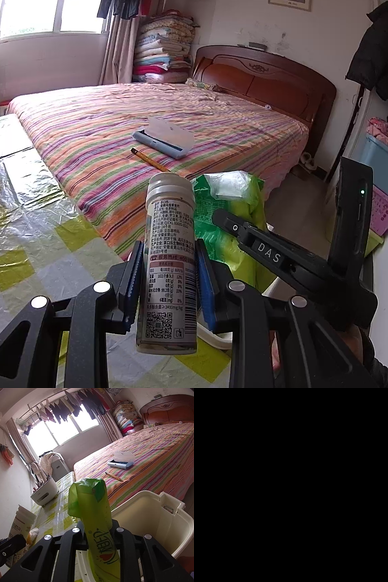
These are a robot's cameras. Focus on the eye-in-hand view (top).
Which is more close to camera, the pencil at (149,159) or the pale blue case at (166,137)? The closer one is the pencil.
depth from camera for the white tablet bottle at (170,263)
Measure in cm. 9.7 cm.
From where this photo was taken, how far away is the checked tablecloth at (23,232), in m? It's roughly 0.253 m from the lens.
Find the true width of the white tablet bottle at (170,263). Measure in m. Something like 0.025 m.
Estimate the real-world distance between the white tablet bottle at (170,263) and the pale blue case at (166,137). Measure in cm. Straight line: 46.3 cm.
